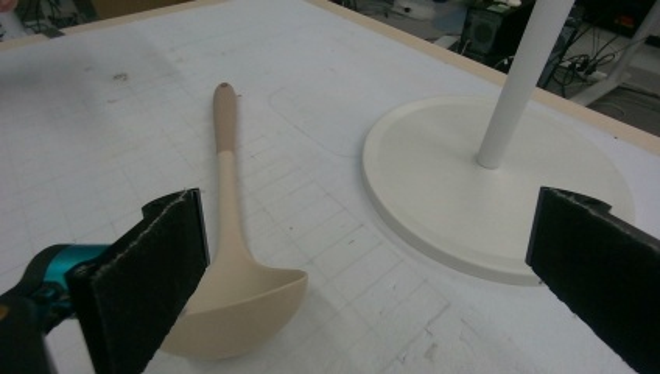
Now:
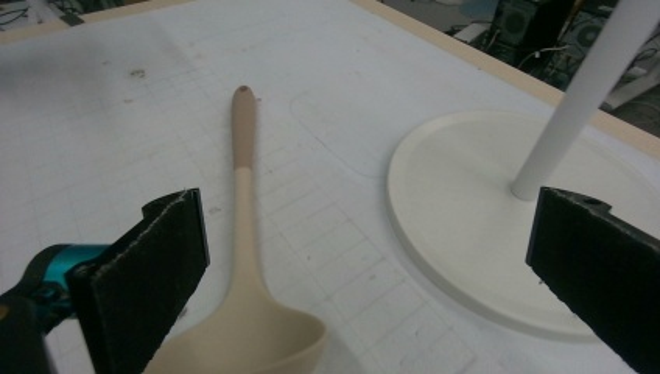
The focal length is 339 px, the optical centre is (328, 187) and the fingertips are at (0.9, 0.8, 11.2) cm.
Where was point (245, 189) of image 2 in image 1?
[229, 172]
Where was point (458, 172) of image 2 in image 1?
[428, 148]
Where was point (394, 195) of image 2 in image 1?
[369, 171]
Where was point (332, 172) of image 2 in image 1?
[310, 154]
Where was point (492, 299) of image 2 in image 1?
[463, 252]
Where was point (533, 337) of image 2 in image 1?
[501, 284]
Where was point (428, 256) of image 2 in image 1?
[403, 219]
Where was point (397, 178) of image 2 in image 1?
[372, 156]
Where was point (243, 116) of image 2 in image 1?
[225, 109]
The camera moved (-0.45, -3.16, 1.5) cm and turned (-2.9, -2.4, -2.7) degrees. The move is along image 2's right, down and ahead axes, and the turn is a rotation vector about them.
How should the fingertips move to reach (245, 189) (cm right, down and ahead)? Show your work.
Match in image 1: (229, 172)
Lens distortion: small
Corrected for the turn = (229, 172) rotated by (2.9, 2.4, 2.7) degrees = (245, 151)
Disparity in y = 151 − 189 = -38 px
Pixels from centre = 151 − 187 = -36 px
Depth = (focal length × move down − pixels from centre × move ahead) / disparity = (339 × (-3.16) − (-36) × 1.5) / (-38) = (-1071.24 − (-54)) / (-38) = -1017.24 / (-38) = 26.8 cm
Right of the camera = (x − centre x) × depth / focal length = (245 − 328) × 26.8 / 339 = -6.6 cm
Down from the camera = (y − centre y) × depth / focal length = (189 − 187) × 26.8 / 339 = 0.2 cm
From the fingertips = (right, down, depth) − fingertips = (-6.6, 0.2, 26.8) − (0.9, 0.8, 11.2) = (-7.5, -0.6, 15.6) cm
Between the fingers? no
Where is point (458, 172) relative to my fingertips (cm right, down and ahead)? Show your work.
Match in image 1: (428, 148)
Lens distortion: small
Corrected for the turn = (428, 148) rotated by (2.9, 2.4, 2.7) degrees = (447, 135)
Disparity in y = 135 − 172 = -37 px
Pixels from centre = 135 − 187 = -52 px
Depth = (focal length × move down − pixels from centre × move ahead) / disparity = (339 × (-3.16) − (-52) × 1.5) / (-37) = (-1071.24 − (-78)) / (-37) = -993.24 / (-37) = 26.8 cm
Right of the camera = (x − centre x) × depth / focal length = (458 − 328) × 26.8 / 339 = 10.3 cm
Down from the camera = (y − centre y) × depth / focal length = (172 − 187) × 26.8 / 339 = -1.2 cm
From the fingertips = (right, down, depth) − fingertips = (10.3, -1.2, 26.8) − (0.9, 0.8, 11.2) = (9.4, -2.0, 15.6) cm
Between the fingers? no
